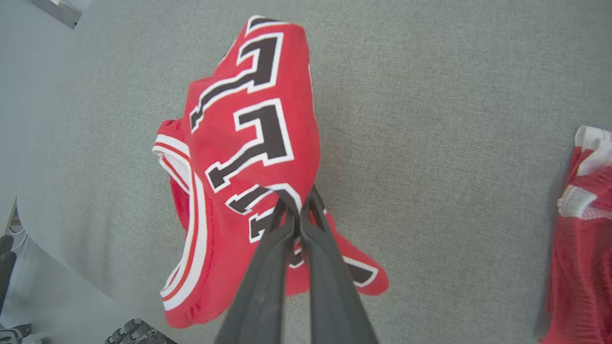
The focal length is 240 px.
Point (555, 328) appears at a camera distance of 5.7 in.
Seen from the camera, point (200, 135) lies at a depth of 4.6 in.
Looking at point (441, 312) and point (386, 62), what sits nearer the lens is point (441, 312).
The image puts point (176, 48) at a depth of 11.9 in.
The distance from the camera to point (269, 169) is 3.6 in.
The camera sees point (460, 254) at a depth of 7.0 in.
